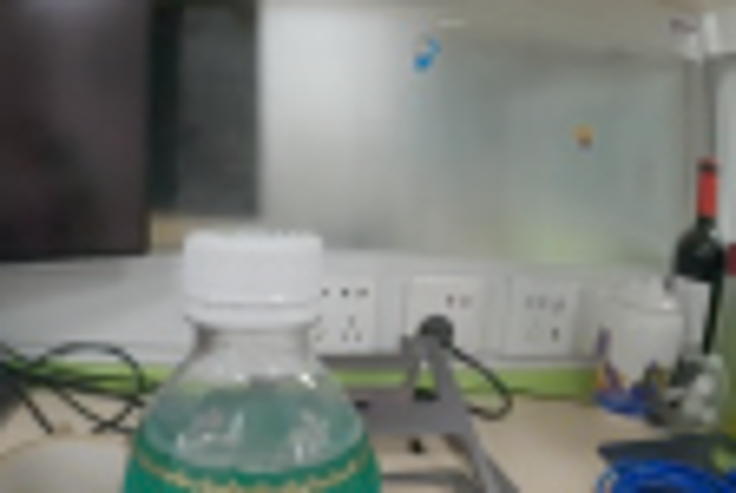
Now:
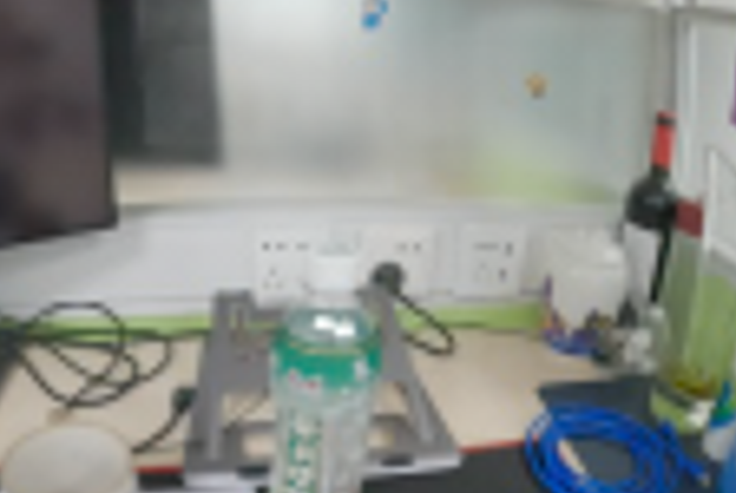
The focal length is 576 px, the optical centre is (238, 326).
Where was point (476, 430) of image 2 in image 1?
[543, 486]
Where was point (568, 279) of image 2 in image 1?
[624, 330]
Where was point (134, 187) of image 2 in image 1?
[167, 227]
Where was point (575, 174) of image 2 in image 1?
[620, 233]
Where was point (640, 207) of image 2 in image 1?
[688, 259]
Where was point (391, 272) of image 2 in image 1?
[439, 325]
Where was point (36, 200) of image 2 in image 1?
[63, 214]
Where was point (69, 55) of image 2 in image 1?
[116, 62]
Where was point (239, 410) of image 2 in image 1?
hidden
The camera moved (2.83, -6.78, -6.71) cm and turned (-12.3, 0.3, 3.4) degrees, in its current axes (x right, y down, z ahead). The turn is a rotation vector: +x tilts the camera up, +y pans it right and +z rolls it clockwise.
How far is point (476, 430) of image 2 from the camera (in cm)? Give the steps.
Same point in image 1: (543, 486)
Lens distortion: too large to triangulate
Depth by eye ~ 48.8 cm
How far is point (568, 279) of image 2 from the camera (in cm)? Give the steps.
Same point in image 1: (624, 330)
Lens distortion: too large to triangulate
Depth by eye ~ 52.4 cm
